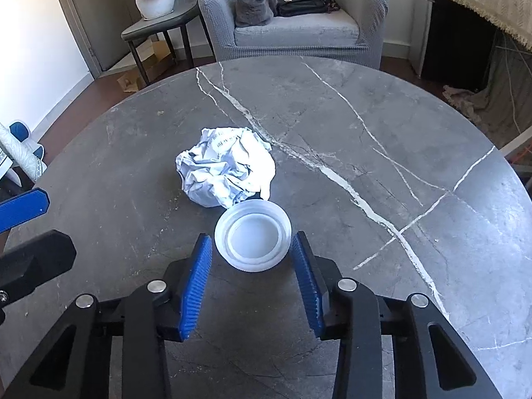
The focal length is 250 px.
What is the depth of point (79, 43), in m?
1.642
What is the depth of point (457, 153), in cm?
14.7
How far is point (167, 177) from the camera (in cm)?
17.8
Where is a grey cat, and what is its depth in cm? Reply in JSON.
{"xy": [254, 5], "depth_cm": 75.3}
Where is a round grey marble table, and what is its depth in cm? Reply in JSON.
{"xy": [395, 127], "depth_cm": 17.5}
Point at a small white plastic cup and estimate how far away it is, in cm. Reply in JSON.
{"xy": [252, 237], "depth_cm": 12.8}
